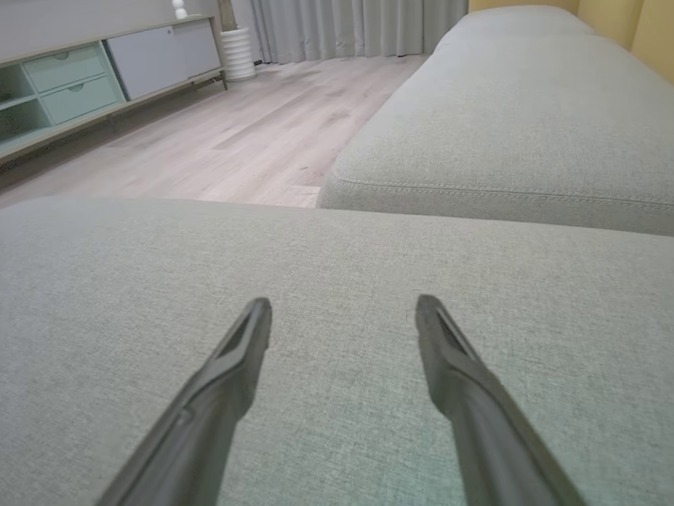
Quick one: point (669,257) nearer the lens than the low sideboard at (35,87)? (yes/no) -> yes
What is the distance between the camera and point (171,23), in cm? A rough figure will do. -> 233 cm
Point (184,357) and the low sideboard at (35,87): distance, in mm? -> 2157 mm
